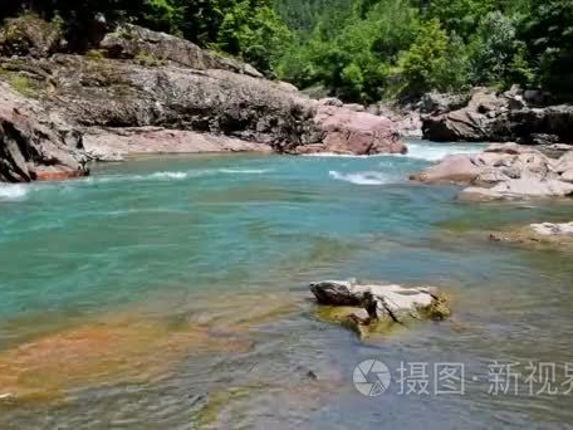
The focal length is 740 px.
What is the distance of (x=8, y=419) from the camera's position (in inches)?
229

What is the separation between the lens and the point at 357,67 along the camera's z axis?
262 ft

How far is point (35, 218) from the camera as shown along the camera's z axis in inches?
613

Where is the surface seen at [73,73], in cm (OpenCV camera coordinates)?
(-1014, -674, 3481)

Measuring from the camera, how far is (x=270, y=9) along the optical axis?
193 ft

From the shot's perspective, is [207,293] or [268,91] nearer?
[207,293]

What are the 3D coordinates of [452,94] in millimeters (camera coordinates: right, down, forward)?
(14321, -10342, 64627)

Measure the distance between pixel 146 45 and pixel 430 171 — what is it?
2042 centimetres

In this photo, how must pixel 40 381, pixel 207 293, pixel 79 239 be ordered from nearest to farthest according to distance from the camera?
pixel 40 381 → pixel 207 293 → pixel 79 239

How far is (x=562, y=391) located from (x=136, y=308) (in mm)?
4994

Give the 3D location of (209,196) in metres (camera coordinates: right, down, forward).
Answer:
(-2.05, -0.48, 19.61)

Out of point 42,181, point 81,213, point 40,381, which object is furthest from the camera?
point 42,181

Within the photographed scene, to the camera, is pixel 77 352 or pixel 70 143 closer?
pixel 77 352

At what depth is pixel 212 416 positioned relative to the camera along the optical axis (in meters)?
6.06

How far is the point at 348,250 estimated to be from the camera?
12892 mm

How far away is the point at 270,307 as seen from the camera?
9.30m

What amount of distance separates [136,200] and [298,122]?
2003 cm

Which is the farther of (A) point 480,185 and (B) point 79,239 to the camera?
(A) point 480,185

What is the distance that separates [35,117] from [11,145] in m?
5.55

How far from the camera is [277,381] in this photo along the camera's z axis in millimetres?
6809

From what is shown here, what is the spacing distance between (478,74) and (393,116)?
8153mm

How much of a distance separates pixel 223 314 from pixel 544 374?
145 inches

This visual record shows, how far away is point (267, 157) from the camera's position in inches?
1284
